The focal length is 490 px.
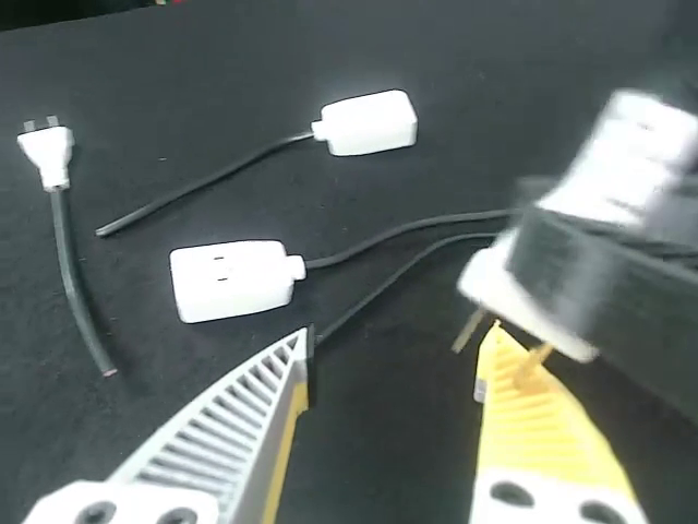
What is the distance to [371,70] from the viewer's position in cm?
38.2

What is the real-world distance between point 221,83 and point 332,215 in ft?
0.520

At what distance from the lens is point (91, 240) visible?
0.866 ft

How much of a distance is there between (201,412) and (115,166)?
0.824 feet

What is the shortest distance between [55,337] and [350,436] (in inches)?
5.61

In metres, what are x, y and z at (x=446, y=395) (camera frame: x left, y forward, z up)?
(-0.043, 0.214, -0.057)

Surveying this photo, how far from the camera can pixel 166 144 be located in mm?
317

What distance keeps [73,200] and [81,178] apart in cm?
1.9

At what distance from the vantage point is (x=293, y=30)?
0.415m

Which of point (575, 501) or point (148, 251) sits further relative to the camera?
point (148, 251)

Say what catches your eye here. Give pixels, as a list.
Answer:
- white outlet socket [235,280]

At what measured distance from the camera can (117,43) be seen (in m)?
0.394

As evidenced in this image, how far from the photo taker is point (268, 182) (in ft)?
0.973

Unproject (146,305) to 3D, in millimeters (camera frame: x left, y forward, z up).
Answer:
(98, 239, -20)

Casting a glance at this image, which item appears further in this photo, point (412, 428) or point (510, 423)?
point (412, 428)

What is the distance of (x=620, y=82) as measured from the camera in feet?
1.250

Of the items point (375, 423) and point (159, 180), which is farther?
point (159, 180)

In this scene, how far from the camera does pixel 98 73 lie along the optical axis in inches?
14.37
